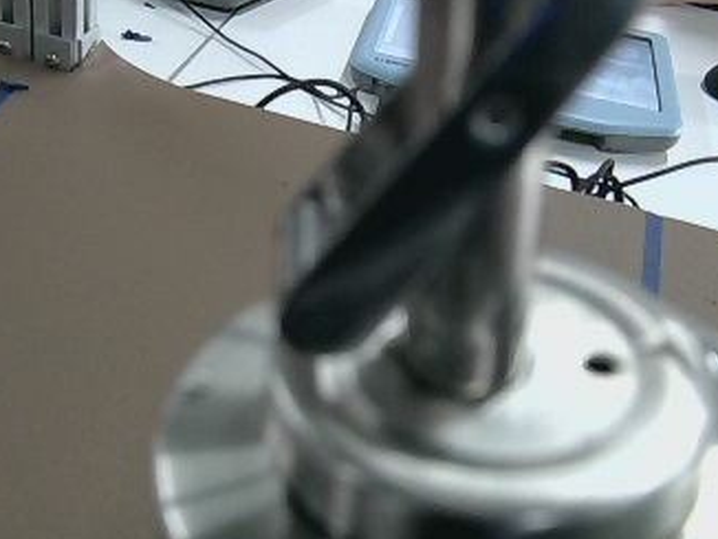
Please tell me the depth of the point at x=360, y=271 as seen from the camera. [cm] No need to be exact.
15 centimeters.
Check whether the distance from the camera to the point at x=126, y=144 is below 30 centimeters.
Nope.
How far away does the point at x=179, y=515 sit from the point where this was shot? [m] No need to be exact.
0.18 meters.
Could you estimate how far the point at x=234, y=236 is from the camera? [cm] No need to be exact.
55 centimeters.
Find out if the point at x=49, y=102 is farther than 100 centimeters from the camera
Nope.
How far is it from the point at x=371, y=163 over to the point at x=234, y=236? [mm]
402 millimeters.
